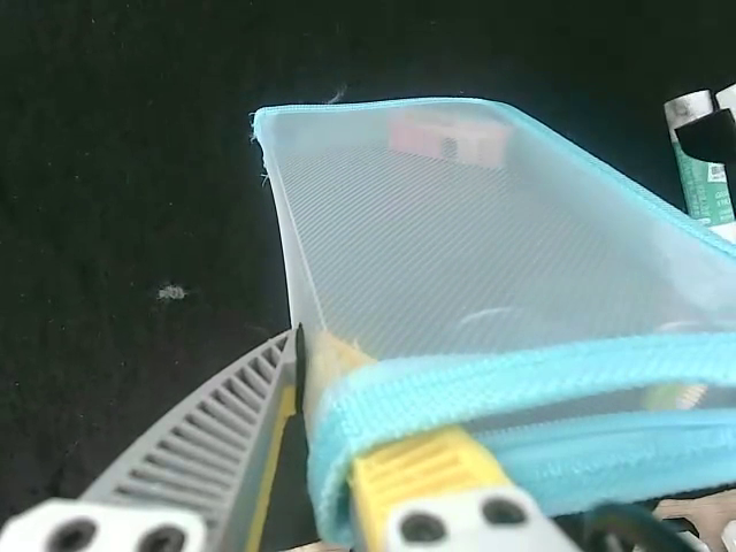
[request] How far is the point at (132, 355) from the point at (148, 23), in m? Just the number.
[reply] 0.18
[request] Depth of the point at (94, 219) from the viewer, in m? Just the number.
[reply] 0.28
[request] What's the distance to the point at (123, 54) from the camera position, in m? Just the number.
[reply] 0.28
[request] How far into the scene is the point at (576, 135), counting from the camera, in m? Just the number.
[reply] 0.29
[request] depth from camera for the point at (710, 153)
In m, please. Just the number.
[reply] 0.28
[request] Please report the distance between the lens and the point at (132, 355). In m, please. Just the number.
[reply] 0.28
[request] How far is it from the point at (576, 135) over to the point at (170, 321), in m? Just the number.
[reply] 0.24
